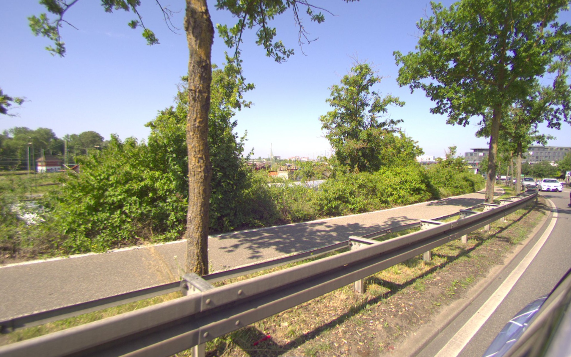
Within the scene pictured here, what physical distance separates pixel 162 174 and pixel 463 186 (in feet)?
66.8

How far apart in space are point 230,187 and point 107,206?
2.30 metres

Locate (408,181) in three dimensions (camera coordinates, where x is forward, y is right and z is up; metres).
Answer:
(13.47, 5.77, -0.26)

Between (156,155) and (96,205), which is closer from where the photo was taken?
(96,205)

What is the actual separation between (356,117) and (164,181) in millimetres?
11151

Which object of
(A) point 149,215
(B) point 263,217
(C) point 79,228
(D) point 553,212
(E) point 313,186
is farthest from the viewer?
(D) point 553,212

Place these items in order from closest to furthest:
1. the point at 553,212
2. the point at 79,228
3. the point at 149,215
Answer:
1. the point at 79,228
2. the point at 149,215
3. the point at 553,212

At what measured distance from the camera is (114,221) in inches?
201

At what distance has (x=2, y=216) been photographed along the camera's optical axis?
5.26 m

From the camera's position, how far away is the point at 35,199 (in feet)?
19.1

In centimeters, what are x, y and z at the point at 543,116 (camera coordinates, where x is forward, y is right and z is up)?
(1762, 1561, 337)

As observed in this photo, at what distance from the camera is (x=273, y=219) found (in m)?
7.28

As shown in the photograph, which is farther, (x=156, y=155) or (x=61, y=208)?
(x=156, y=155)

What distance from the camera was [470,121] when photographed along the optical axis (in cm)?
1948

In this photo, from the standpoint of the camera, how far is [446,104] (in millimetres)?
11594

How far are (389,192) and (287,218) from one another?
22.3ft

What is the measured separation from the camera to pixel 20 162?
6201 mm

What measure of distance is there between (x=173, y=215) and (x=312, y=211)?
4076 mm

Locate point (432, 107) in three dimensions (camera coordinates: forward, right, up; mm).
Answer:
(11365, 5794, 2486)

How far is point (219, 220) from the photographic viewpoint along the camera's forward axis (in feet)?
20.8

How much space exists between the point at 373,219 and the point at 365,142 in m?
5.44

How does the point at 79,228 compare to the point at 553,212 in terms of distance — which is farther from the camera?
the point at 553,212

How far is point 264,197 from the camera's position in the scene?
8153 millimetres
